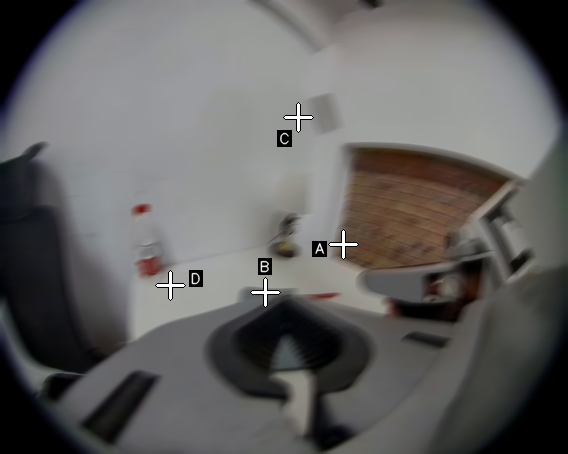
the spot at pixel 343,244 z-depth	37.8 in
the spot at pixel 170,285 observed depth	12.1 in
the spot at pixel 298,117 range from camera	24.9 in
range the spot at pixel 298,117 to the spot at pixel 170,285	37.6 in
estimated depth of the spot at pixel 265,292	14.7 in
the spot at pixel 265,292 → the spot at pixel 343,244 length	30.3 in
